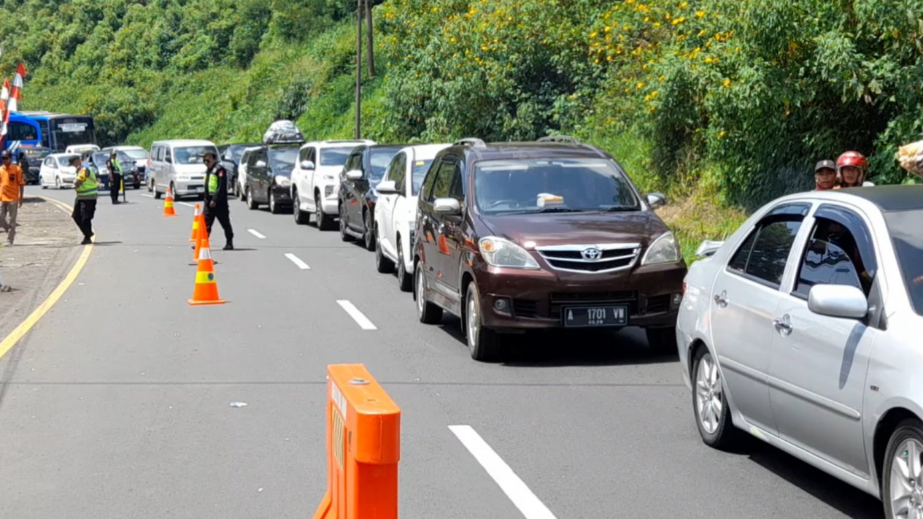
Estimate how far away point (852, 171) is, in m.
10.05
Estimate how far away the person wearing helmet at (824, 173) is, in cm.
1022.7
